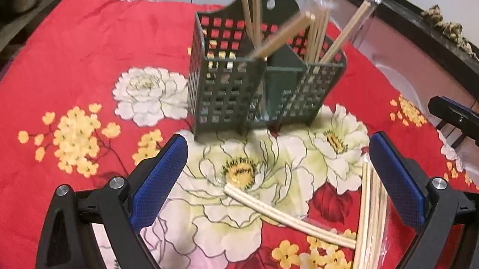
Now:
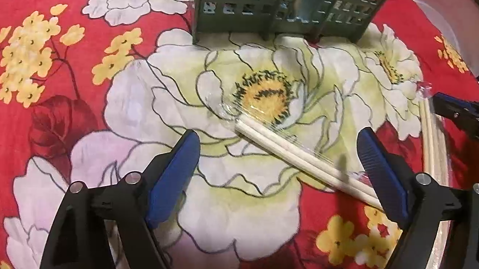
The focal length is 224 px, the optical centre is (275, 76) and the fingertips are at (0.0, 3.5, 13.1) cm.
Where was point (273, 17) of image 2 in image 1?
[244, 120]
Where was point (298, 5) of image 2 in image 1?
[261, 109]
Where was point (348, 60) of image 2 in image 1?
[298, 143]
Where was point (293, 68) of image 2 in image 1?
[258, 154]
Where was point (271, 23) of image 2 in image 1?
[243, 124]
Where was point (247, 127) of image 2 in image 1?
[230, 190]
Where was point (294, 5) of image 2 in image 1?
[258, 110]
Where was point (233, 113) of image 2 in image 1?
[222, 183]
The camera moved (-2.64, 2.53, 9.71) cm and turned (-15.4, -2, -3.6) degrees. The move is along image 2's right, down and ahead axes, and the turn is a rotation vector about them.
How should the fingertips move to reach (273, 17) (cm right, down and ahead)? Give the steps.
Match in image 1: (244, 120)
Lens distortion: too large to triangulate
Estimated depth ≈ 16.5 cm
Right of the camera = (x − centre x) × depth / focal length = (273 − 275) × 16.5 / 224 = -0.1 cm
Down from the camera = (y − centre y) × depth / focal length = (17 − 76) × 16.5 / 224 = -4.3 cm
From the fingertips = (right, down, depth) − fingertips = (-0.1, -4.3, 16.5) − (0.0, 3.5, 13.1) = (-0.1, -7.8, 3.4) cm
Between the fingers? no
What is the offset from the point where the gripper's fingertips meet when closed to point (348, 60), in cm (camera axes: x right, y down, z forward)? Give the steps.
Match in image 1: (298, 143)
Lens distortion: small
With the camera's turn undone = (298, 143) rotated by (15.4, 2, 3.6) degrees = (303, 83)
Disparity in x = 303 − 348 = -45 px
Pixels from centre = 303 − 275 = 28 px
Depth = (focal length × move right − pixels from centre × move ahead) / disparity = (224 × (-2.64) − 28 × 9.71) / (-45) = (-591.36 − 271.88) / (-45) = -863.24 / (-45) = 19.2 cm
Right of the camera ≈ 6.5 cm
Down from the camera ≈ -1.4 cm
From the fingertips = (right, down, depth) − fingertips = (6.5, -1.4, 19.2) − (0.0, 3.5, 13.1) = (6.5, -4.9, 6.1) cm
Between the fingers? no
